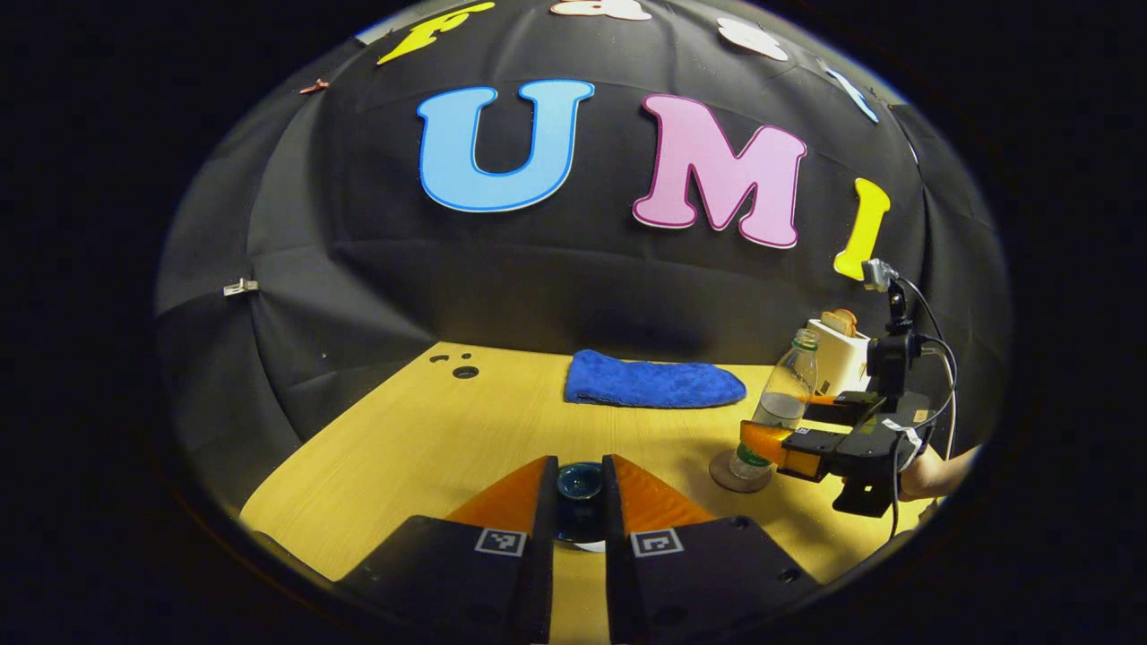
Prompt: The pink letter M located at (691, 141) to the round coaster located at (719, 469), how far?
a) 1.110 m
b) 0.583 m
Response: b) 0.583 m

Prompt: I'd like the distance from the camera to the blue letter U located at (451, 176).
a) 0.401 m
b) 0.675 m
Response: a) 0.401 m

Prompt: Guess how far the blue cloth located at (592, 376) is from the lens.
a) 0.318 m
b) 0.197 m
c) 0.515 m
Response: c) 0.515 m

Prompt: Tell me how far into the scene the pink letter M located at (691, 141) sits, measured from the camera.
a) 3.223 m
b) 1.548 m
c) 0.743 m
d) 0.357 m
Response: d) 0.357 m

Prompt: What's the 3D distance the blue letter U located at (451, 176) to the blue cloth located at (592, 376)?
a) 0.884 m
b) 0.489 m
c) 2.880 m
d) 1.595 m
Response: b) 0.489 m

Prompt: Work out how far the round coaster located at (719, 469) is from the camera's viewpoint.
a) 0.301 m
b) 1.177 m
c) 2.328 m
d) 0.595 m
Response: a) 0.301 m

